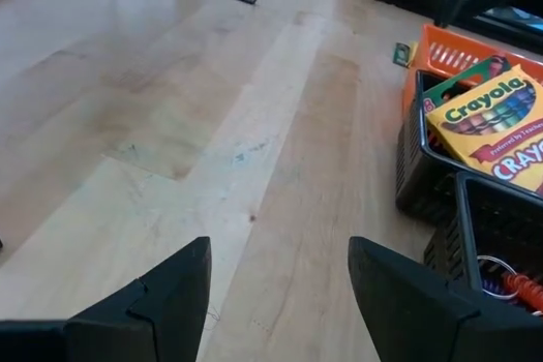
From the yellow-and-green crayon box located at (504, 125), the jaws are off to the left as seen in the photo.
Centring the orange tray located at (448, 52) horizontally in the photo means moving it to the left.
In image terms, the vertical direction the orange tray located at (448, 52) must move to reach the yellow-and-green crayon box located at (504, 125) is down.
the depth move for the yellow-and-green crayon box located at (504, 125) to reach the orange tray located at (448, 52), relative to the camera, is farther
